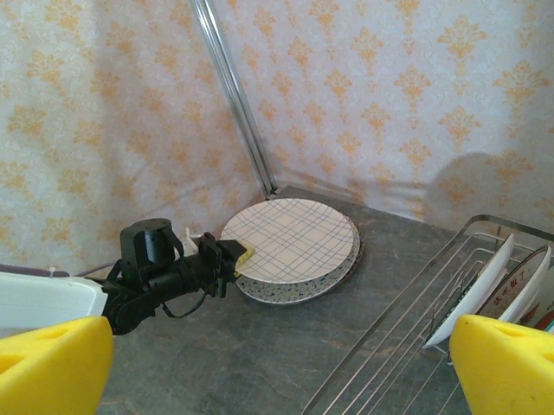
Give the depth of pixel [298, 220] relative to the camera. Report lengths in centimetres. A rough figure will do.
Close to 70 centimetres.
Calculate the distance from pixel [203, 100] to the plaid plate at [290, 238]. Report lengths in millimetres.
Roughly 379 millimetres.
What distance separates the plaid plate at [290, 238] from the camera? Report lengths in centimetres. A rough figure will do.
It's 66 centimetres away.
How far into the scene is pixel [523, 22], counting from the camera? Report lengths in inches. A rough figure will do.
15 inches.
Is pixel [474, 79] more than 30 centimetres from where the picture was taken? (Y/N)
Y.
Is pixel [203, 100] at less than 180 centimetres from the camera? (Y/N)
Y.
